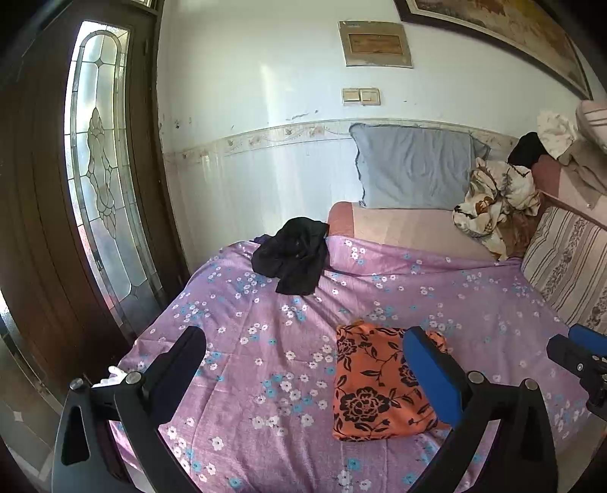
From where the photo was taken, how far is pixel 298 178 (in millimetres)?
1045

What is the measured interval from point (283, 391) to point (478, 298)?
0.646 meters

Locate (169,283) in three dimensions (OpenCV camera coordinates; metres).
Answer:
(-0.725, 0.124, 1.122)

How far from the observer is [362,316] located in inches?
24.03

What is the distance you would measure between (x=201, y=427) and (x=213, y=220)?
3.584 ft

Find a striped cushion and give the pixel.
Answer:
(569, 266)

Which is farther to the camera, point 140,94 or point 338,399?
point 140,94

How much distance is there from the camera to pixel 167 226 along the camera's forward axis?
110.3 cm

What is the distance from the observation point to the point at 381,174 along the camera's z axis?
33.85 inches

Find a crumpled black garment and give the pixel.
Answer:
(294, 252)

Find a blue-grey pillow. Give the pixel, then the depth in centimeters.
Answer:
[415, 167], 82.7 centimeters

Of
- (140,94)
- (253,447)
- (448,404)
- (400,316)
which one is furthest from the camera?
(140,94)

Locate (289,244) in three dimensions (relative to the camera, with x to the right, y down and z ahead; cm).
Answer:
(-5.1, -6.2, 91.2)

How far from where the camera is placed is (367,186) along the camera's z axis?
2.927 feet

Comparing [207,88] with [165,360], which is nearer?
[165,360]

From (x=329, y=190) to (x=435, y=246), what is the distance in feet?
1.776

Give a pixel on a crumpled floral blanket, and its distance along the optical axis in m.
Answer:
[497, 201], 0.694 m

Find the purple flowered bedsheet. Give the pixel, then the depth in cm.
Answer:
(266,334), 56.9 cm

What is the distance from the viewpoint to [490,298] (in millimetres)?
567

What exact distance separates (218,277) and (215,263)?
0.414 ft

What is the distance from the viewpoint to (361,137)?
0.847 m

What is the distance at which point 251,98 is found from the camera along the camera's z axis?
0.907 m
